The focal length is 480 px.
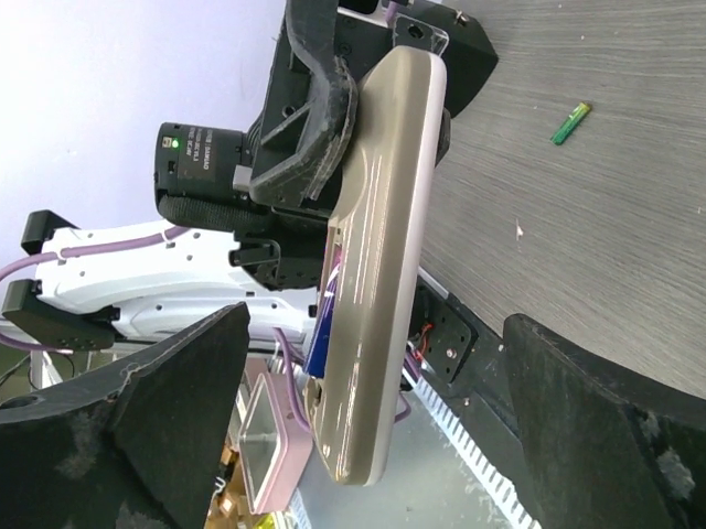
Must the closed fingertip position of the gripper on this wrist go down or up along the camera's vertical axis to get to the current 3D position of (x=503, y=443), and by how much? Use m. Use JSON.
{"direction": "down", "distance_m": 0.149}

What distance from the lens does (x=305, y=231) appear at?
0.337m

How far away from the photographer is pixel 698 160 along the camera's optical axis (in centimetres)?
32.0

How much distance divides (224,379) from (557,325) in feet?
1.142

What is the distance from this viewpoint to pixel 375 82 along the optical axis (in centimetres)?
13.9

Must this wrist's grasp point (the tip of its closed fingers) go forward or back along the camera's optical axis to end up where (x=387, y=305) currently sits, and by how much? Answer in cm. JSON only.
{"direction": "back", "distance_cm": 2.9}

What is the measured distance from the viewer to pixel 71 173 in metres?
0.667

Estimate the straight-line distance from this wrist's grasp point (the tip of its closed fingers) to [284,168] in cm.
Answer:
6.2

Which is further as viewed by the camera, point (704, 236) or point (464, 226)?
point (464, 226)

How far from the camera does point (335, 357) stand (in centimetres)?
13.6

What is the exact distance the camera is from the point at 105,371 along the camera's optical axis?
96mm

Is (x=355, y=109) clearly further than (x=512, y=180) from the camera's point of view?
No

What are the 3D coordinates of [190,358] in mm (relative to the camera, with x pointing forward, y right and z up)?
(107, -36, -21)

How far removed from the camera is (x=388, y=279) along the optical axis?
0.121 m

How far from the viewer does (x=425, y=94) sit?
0.127 m

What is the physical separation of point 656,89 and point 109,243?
451mm

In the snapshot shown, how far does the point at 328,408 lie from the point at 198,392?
0.040 meters

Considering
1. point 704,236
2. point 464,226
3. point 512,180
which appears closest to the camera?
point 704,236

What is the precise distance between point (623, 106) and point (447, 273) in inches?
9.94

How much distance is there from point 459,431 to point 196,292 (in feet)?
0.979

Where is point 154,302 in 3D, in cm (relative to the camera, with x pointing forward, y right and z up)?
(45.6, -18.4, -3.5)

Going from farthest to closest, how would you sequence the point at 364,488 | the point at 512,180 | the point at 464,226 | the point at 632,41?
1. the point at 364,488
2. the point at 464,226
3. the point at 512,180
4. the point at 632,41

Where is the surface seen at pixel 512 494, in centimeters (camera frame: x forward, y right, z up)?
(41.6, 14.3, -20.6)

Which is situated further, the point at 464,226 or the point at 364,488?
the point at 364,488

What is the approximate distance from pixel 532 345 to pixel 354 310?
0.152 feet

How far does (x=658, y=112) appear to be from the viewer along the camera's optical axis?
35.2 centimetres

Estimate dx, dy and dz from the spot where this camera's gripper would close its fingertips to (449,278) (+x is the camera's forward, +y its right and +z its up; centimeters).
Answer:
(40.1, 10.6, 0.1)
